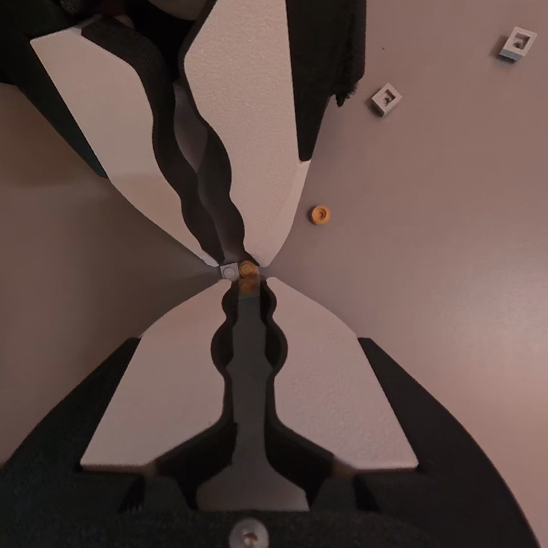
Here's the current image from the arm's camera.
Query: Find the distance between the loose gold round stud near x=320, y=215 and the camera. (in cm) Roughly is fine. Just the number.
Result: 15
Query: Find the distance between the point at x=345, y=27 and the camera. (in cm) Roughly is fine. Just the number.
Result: 8
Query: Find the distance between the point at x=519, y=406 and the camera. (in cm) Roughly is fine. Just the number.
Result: 14
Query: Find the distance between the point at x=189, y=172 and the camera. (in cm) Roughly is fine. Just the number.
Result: 12
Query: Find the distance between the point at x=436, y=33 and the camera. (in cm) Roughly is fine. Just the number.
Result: 15
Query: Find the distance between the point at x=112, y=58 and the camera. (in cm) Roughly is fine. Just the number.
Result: 9
